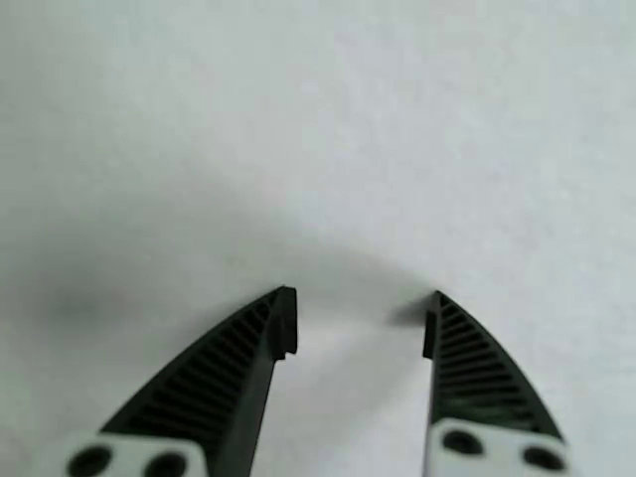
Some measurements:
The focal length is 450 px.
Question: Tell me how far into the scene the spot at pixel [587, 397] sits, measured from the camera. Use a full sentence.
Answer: Relative to the camera, the spot at pixel [587, 397] sits at a depth of 161 millimetres.

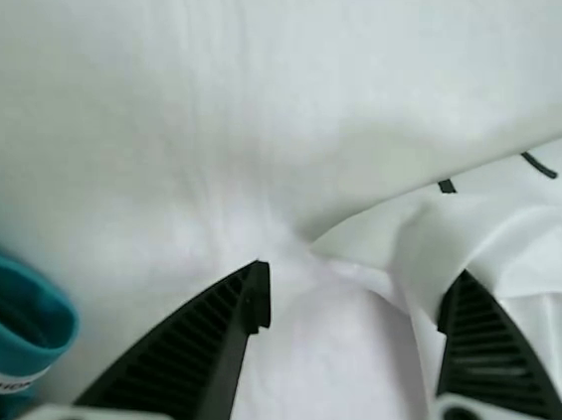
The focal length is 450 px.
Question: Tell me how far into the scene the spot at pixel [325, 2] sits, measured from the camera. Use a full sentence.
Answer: Relative to the camera, the spot at pixel [325, 2] sits at a depth of 118 millimetres.

